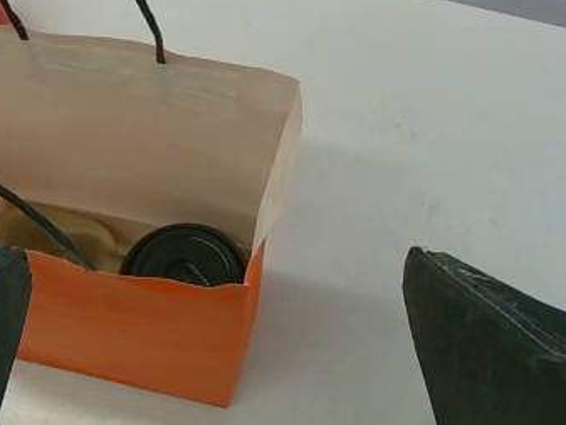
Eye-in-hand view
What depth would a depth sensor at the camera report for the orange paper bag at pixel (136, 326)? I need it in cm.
Around 34.1 cm
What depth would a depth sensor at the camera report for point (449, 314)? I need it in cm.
Around 12.0 cm
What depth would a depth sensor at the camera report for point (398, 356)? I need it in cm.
Around 55.1 cm
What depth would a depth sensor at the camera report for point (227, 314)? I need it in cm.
Around 30.5 cm
